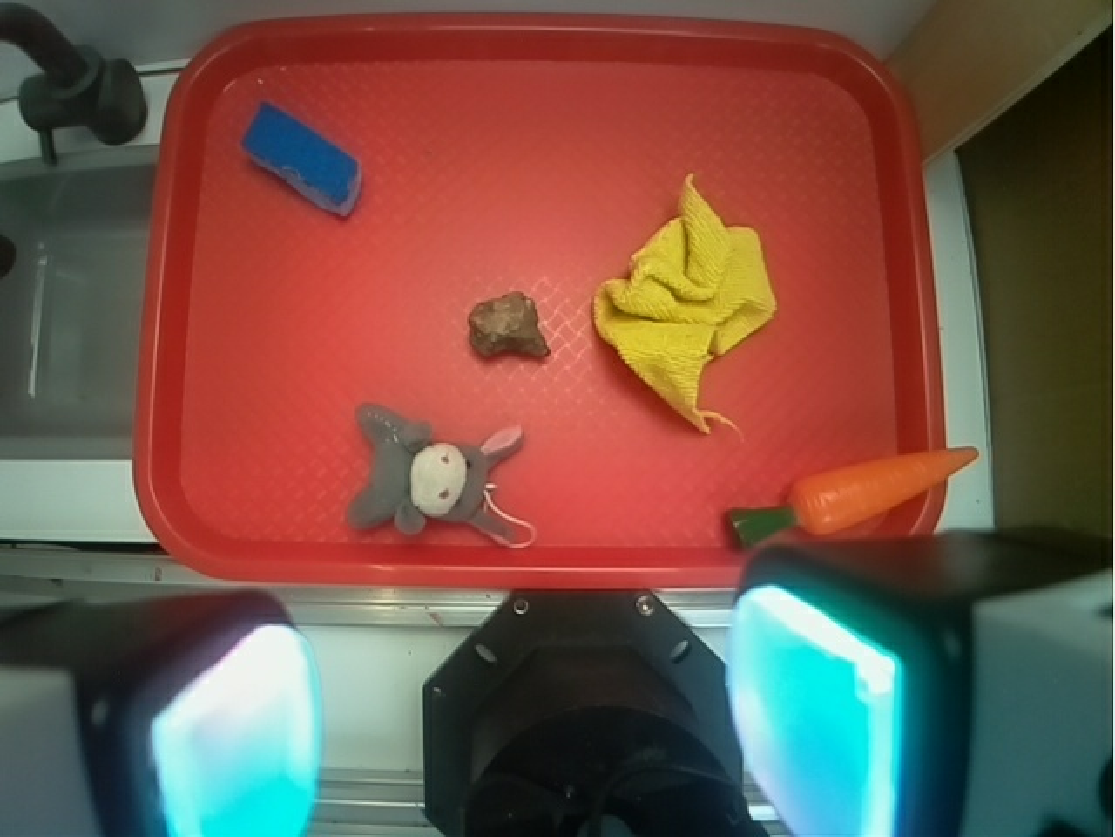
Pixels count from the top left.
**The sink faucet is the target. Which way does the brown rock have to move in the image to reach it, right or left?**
Left

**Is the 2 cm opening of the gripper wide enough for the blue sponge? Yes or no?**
No

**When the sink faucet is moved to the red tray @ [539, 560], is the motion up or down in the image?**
Down

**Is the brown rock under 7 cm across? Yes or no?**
Yes

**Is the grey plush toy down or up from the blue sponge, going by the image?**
Down

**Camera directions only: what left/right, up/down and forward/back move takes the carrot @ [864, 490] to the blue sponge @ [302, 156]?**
Left: 27.8 cm; up: 16.8 cm; forward: 1.2 cm

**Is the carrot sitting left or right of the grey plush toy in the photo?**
Right

